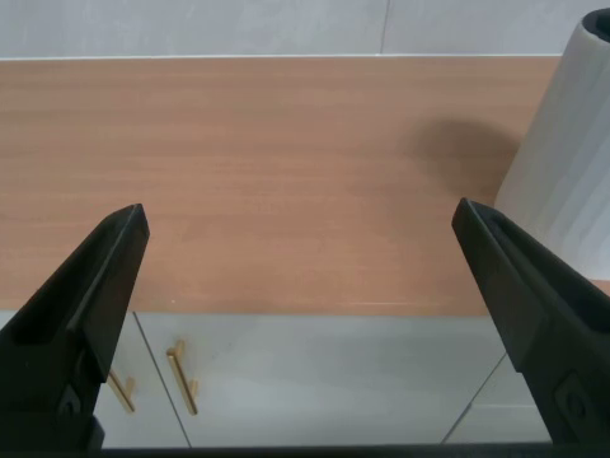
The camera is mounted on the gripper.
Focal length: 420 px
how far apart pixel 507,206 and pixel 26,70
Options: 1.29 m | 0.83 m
0.83 m
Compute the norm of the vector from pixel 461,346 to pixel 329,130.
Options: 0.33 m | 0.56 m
0.33 m
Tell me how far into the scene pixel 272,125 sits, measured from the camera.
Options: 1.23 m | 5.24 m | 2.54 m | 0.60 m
0.60 m
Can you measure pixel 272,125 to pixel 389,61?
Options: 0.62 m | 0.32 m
0.32 m
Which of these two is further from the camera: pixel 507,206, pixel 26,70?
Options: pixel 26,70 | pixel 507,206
pixel 26,70
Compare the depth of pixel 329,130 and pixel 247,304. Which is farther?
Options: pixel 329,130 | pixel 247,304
pixel 329,130
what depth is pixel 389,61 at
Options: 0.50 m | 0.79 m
0.79 m
